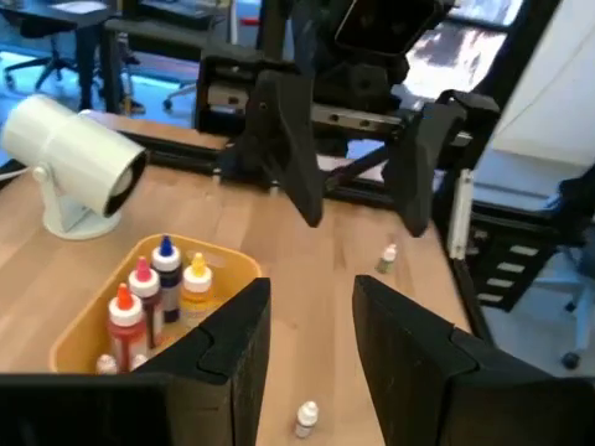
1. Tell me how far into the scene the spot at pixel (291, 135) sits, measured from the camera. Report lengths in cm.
It's 21.0 centimetres away.
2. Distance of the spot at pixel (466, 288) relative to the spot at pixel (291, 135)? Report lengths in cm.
Around 50.6 centimetres.
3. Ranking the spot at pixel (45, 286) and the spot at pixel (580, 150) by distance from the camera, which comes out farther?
I'd go with the spot at pixel (580, 150).
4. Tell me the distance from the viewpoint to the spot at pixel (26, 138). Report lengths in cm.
46.7 centimetres.
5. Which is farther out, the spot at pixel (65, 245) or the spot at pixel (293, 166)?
The spot at pixel (65, 245) is further.
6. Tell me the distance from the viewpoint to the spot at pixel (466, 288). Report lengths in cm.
The camera is 62.0 centimetres from the spot at pixel (466, 288).
